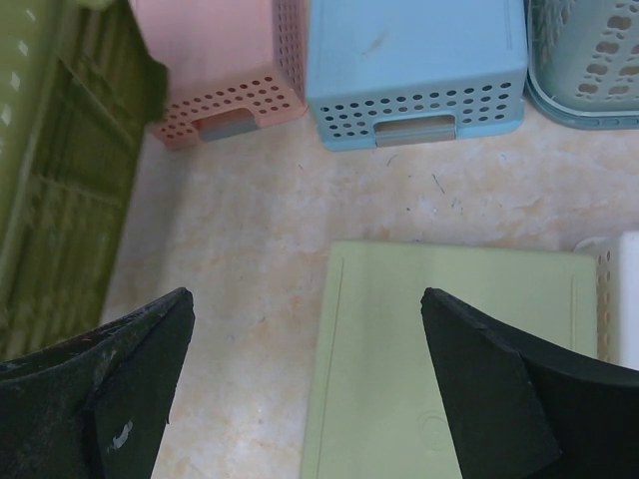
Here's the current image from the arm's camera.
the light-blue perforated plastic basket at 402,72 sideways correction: Right by 77 millimetres.
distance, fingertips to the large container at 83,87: 229 millimetres.
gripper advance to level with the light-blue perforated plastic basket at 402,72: 251 millimetres.
